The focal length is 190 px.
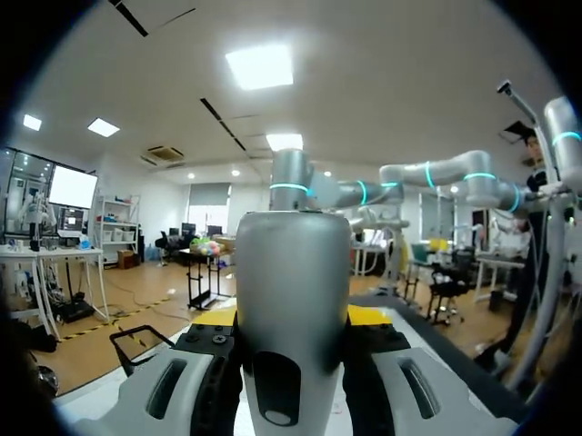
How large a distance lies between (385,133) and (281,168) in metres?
2.883

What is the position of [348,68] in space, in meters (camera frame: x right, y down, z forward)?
(0.540, -1.592, 1.423)

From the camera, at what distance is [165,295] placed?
2.203 metres

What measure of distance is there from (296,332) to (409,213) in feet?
18.336

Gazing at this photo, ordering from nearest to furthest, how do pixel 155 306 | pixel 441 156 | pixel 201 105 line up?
pixel 155 306 → pixel 201 105 → pixel 441 156

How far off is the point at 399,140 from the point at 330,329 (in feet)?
11.417

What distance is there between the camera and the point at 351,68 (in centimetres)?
141.2

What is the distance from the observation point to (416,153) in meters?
3.008

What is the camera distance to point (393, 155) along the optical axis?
331.9 centimetres

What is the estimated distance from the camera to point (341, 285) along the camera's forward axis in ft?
0.253

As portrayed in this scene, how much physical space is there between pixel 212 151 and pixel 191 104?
1624mm

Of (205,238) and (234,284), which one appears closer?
(205,238)

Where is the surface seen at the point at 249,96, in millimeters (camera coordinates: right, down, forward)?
(-568, -1587, 1952)

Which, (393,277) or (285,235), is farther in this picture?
(393,277)

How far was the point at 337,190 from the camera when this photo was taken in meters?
0.548

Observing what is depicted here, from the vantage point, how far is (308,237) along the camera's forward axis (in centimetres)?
7.1

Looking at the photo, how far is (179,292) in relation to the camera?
2492 millimetres

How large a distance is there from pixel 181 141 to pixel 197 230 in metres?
2.815

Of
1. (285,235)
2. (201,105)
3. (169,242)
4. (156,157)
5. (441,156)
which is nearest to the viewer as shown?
(285,235)

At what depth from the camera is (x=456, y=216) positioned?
395.3cm

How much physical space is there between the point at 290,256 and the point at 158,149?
4.441 metres

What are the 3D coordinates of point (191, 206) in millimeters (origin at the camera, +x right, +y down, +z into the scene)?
(-3079, -539, 5097)

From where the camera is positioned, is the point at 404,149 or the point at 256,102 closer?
the point at 256,102
